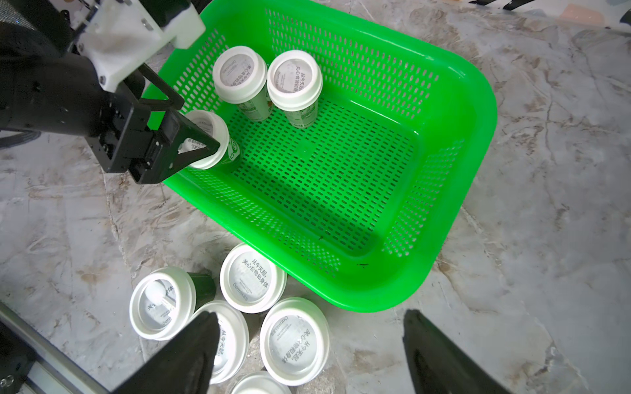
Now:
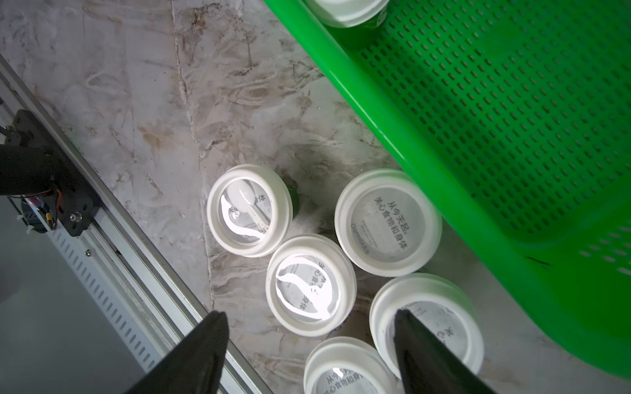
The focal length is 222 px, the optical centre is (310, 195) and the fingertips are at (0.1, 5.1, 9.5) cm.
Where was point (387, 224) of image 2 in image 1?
[254, 275]
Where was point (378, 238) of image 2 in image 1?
[251, 287]
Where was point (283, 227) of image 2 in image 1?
[188, 303]
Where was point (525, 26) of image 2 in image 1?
[313, 140]
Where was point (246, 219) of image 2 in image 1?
[162, 310]
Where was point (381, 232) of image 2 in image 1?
[252, 282]
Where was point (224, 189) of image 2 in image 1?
[142, 292]
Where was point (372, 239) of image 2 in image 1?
[248, 289]
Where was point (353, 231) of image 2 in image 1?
[235, 288]
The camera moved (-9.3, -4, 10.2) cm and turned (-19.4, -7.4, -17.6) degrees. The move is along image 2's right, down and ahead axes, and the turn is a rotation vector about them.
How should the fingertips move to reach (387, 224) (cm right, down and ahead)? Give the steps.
Match in image 1: (254, 275)
Lens distortion: small
With the camera's turn undone = (254, 275) rotated by (19.4, 7.4, 17.6) degrees = (277, 182)
Disparity in x = 277 - 387 = -110 px
Pixels from centre = 277 - 310 = -33 px
Depth = (focal length · move right - pixels from centre · move ahead) / disparity = (222 · (-9.3) - (-33) · 10.2) / (-110) = (-2064.6 - (-336.6)) / (-110) = -1728 / (-110) = 15.7 cm
Right of the camera = (x - centre x) · depth / focal length = (387 - 310) · 15.7 / 222 = 5.4 cm
Down from the camera = (y - centre y) · depth / focal length = (224 - 195) · 15.7 / 222 = 2.1 cm
From the fingertips = (right, down, depth) - fingertips = (5.4, 2.1, 15.7) - (0.1, 5.1, 9.5) = (5.3, -3.0, 6.2) cm
If I closed now, would that point be between the fingertips? no
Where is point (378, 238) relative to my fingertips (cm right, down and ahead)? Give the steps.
Match in image 1: (251, 287)
Lens distortion: small
With the camera's turn undone = (251, 287) rotated by (19.4, 7.4, 17.6) degrees = (272, 191)
Disparity in x = 272 - 378 = -106 px
Pixels from centre = 272 - 310 = -38 px
Depth = (focal length · move right - pixels from centre · move ahead) / disparity = (222 · (-9.3) - (-38) · 10.2) / (-106) = (-2064.6 - (-387.6)) / (-106) = -1677 / (-106) = 15.8 cm
Right of the camera ≈ 4.9 cm
Down from the camera ≈ 2.9 cm
From the fingertips = (right, down, depth) - fingertips = (4.9, 2.9, 15.8) - (0.1, 5.1, 9.5) = (4.8, -2.2, 6.3) cm
If I closed now, would that point be between the fingertips? no
